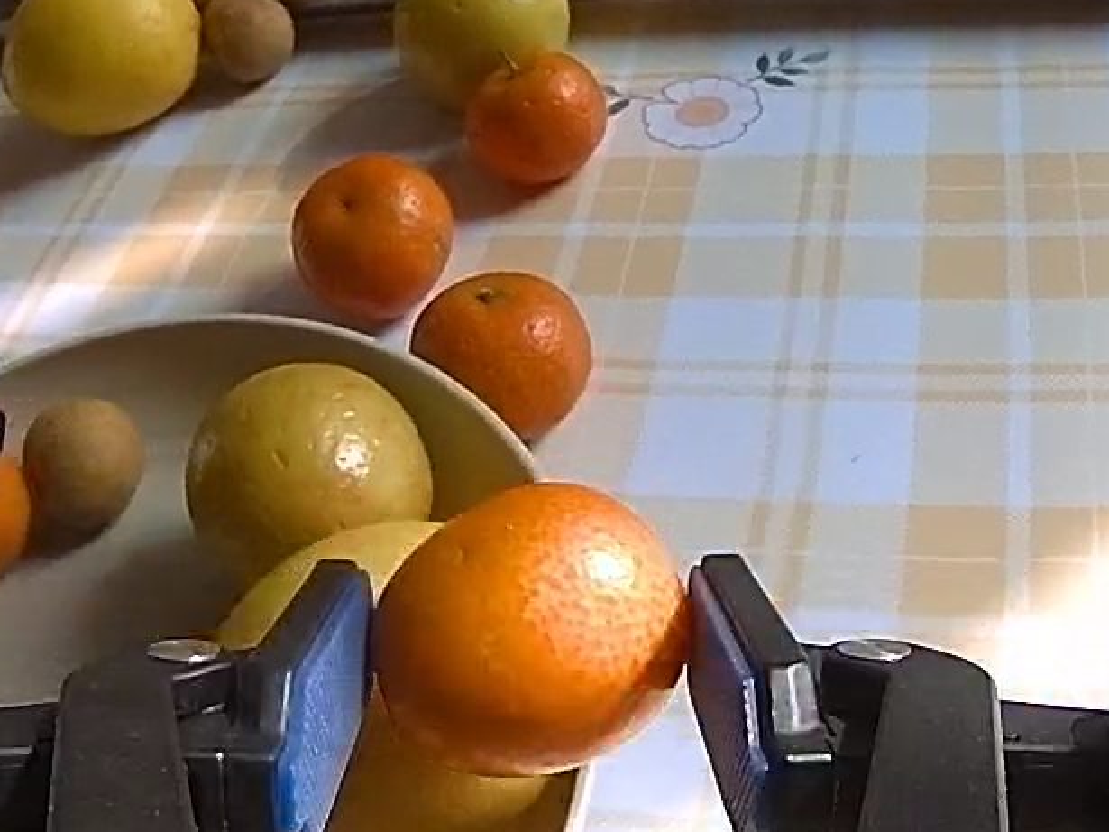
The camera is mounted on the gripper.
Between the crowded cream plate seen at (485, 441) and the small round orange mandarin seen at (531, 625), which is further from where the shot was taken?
Between the small round orange mandarin seen at (531, 625) and the crowded cream plate seen at (485, 441), the one lying at greater depth is the crowded cream plate.
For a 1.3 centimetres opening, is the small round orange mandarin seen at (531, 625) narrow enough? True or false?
false
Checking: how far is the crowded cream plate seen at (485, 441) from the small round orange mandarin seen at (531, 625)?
The real-world distance between the crowded cream plate seen at (485, 441) and the small round orange mandarin seen at (531, 625) is approximately 12 centimetres.
